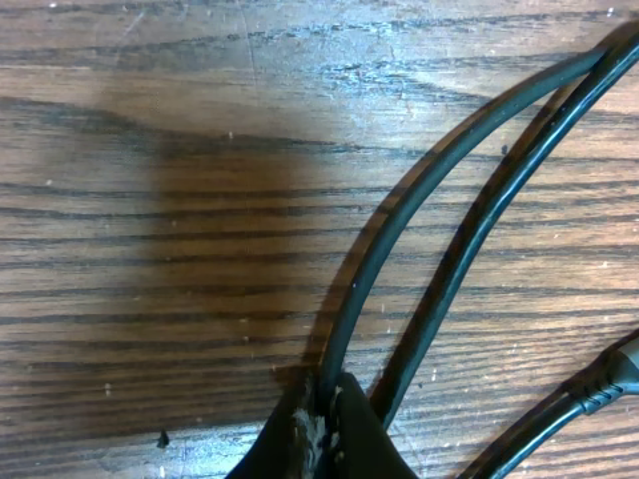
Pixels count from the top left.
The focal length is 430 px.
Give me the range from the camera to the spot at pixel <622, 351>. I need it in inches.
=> 4.1 inches
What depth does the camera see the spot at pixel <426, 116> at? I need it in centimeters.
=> 8.9 centimeters
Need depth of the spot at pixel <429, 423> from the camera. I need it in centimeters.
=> 10.3 centimeters
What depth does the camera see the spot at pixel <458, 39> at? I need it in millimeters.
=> 87 millimeters
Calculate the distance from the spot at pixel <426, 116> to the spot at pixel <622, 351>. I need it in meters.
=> 0.076 meters
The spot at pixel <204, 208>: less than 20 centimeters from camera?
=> yes
